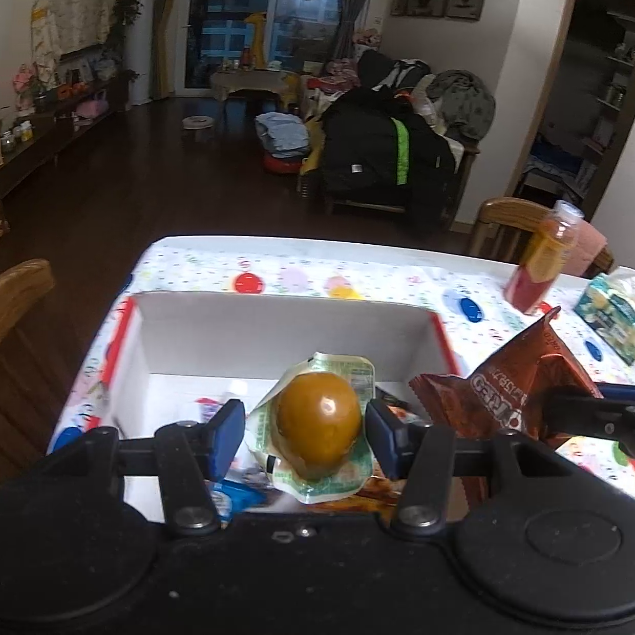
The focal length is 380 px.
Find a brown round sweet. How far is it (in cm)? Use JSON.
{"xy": [316, 414], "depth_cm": 14.0}
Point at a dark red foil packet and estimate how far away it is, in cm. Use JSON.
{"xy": [504, 393], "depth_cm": 16.3}
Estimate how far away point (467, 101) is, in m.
1.70
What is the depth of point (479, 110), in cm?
170.2
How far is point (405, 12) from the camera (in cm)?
275.9
